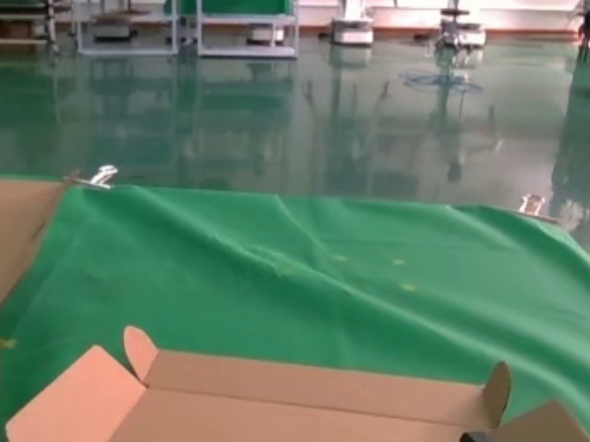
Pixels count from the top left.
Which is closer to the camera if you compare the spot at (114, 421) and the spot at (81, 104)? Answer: The spot at (114, 421)
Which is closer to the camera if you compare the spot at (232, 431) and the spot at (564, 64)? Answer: The spot at (232, 431)
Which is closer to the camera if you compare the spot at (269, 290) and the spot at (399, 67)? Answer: The spot at (269, 290)
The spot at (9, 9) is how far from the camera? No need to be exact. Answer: Approx. 5.1 m
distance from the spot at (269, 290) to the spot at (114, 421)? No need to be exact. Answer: Approx. 0.2 m
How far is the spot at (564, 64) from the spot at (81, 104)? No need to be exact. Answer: Approx. 3.7 m
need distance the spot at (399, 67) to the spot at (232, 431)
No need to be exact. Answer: Approx. 4.7 m
